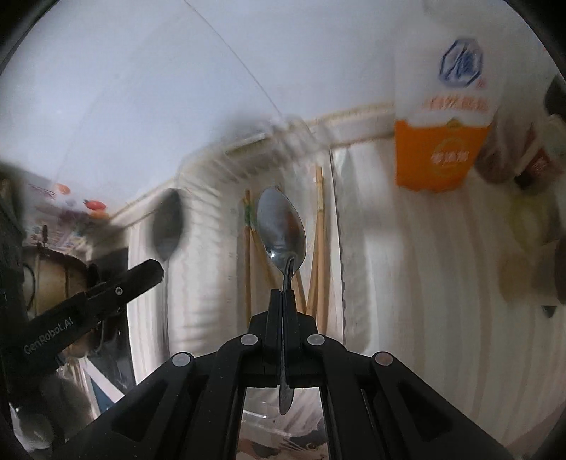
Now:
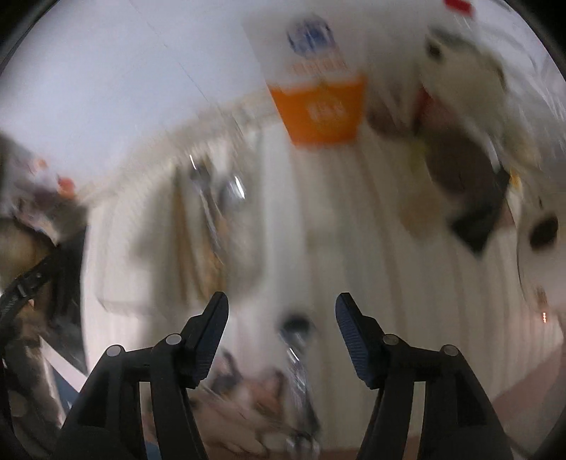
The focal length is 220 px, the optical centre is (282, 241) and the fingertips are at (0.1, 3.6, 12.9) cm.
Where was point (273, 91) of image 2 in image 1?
[399, 122]
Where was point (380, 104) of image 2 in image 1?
[492, 144]
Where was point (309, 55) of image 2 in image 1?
[454, 87]
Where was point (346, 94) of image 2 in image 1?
[472, 137]
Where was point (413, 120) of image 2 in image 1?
[522, 168]
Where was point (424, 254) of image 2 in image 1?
[513, 318]
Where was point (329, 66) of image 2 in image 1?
[468, 103]
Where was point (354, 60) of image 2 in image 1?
[493, 101]
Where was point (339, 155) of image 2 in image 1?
[446, 200]
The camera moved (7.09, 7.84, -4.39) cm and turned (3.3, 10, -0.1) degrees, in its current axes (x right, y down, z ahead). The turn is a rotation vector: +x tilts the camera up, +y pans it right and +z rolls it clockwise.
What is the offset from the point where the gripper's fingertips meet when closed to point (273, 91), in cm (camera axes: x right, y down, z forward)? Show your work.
Match in image 1: (399, 122)
Lens distortion: too large to triangulate
Estimated depth ≈ 19.1 cm
Right of the camera ≈ -0.9 cm
Down from the camera ≈ -15.7 cm
From the fingertips = (right, down, depth) - fingertips = (-0.9, -15.7, 19.1) - (0.1, 3.6, 12.9) = (-1.0, -19.3, 6.2) cm
If I closed now, would that point be between the fingertips? no
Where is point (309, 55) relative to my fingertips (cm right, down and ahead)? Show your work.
Match in image 1: (454, 87)
Lens distortion: too large to triangulate
Estimated depth ≈ 14.9 cm
Right of the camera ≈ 2.6 cm
Down from the camera ≈ -17.5 cm
From the fingertips = (right, down, depth) - fingertips = (2.6, -17.5, 14.9) - (0.1, 3.6, 12.9) = (2.5, -21.1, 2.0) cm
If I closed now, would that point be between the fingertips? no
